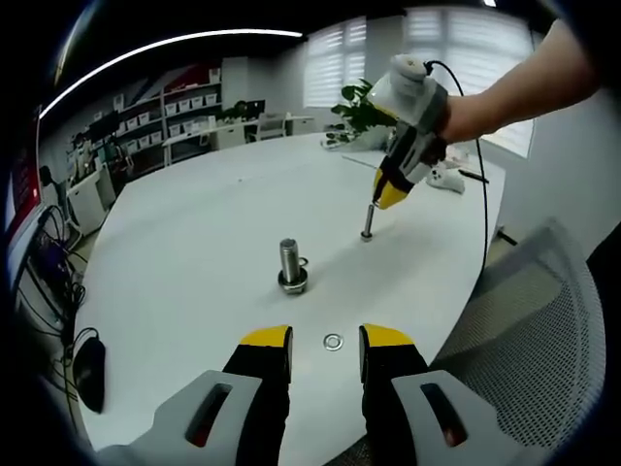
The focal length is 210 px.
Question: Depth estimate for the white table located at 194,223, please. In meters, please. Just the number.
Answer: 0.367

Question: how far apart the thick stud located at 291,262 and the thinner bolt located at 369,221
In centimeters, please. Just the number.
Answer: 15.4

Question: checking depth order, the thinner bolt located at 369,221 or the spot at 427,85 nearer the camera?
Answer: spot at 427,85

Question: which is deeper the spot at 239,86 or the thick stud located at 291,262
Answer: spot at 239,86

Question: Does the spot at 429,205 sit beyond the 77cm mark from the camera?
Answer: No

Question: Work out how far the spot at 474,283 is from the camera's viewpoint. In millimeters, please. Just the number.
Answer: 250

